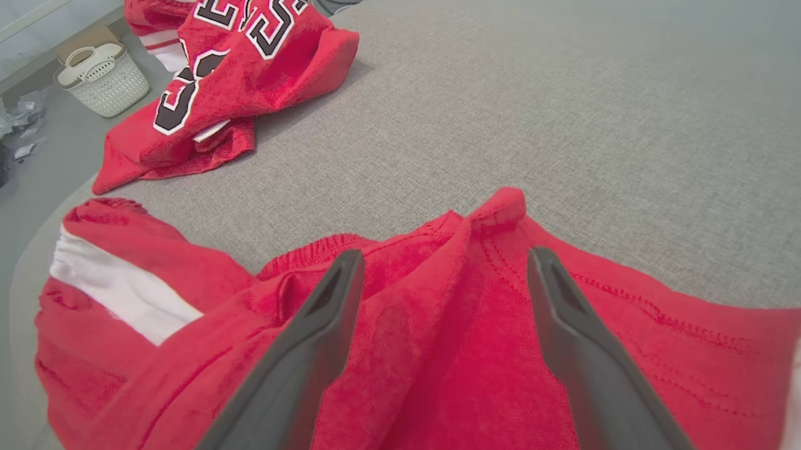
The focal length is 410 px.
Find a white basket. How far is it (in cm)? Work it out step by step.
Location: (100, 77)
Edges: (76, 97), (131, 58)
Apparent size = √((131 − 76)² + (97 − 58)²) = 67 px
True size ≈ 19.3 cm
Depth = focal length × true size / apparent size = 410 × 19.3 / 67 = 118.1 cm
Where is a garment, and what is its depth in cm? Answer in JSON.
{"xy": [259, 54], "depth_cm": 26.8}
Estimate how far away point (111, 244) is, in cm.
14.2
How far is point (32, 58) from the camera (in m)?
1.603
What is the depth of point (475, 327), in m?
0.135
